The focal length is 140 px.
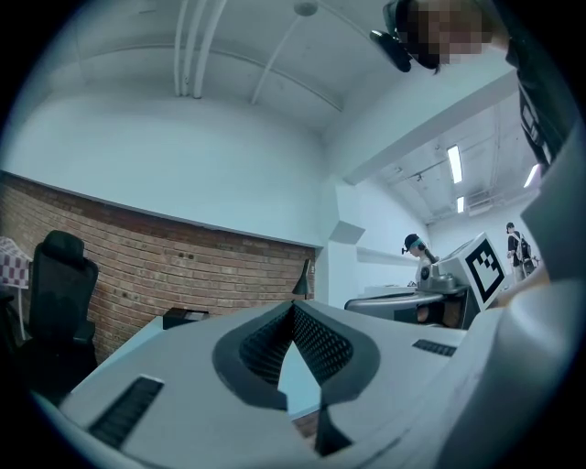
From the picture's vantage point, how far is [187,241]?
0.812m

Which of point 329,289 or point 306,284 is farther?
point 329,289

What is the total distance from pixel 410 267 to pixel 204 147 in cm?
425.0

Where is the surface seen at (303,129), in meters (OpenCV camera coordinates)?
(0.147, -1.391, 1.620)

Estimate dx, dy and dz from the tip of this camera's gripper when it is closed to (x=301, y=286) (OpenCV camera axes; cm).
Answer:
(5.1, 30.3, 75.0)

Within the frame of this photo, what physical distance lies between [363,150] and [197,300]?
1.851 meters

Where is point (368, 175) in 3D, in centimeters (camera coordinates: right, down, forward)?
(78.8, -58.6, 126.8)

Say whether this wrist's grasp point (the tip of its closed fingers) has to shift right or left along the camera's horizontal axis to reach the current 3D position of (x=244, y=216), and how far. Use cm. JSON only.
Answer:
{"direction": "left", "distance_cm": 34.4}

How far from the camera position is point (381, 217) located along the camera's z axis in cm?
210.2

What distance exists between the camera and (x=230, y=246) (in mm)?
958

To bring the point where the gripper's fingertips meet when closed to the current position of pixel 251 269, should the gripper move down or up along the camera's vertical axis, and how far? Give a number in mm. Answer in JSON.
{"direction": "down", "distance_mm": 234}

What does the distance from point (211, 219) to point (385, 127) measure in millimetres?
1607

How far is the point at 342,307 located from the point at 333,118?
2271 millimetres

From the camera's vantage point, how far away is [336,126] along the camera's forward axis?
4.989ft

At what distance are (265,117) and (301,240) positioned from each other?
1.467 m

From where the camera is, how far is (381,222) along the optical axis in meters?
2.063

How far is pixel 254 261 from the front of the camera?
1019mm

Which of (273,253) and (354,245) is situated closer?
(273,253)

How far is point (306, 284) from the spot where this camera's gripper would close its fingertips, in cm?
81.7

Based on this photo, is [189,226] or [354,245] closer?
[189,226]

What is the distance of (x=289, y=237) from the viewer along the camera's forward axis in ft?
3.541

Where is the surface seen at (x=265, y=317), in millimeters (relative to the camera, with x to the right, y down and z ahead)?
(-17, 53, 75)

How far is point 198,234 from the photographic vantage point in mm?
862

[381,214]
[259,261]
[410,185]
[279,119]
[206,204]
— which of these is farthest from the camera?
[410,185]

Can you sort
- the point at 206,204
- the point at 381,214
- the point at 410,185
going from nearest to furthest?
the point at 206,204 < the point at 381,214 < the point at 410,185

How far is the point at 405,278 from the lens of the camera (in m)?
2.379

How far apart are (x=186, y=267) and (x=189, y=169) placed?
692mm
